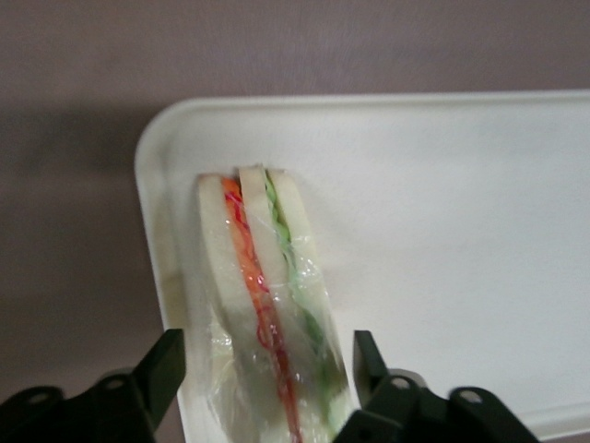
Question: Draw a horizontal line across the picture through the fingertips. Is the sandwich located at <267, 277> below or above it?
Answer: above

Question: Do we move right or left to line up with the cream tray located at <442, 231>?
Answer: right

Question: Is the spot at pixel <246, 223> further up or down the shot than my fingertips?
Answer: up

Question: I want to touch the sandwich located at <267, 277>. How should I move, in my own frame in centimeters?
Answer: left: 0.1 centimeters, up: 3.0 centimeters, back: 0.0 centimeters

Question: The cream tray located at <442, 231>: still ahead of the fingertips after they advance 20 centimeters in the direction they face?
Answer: no

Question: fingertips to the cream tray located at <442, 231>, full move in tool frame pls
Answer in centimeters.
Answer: right: 10.3 centimeters, up: 3.9 centimeters, forward: 6.5 centimeters

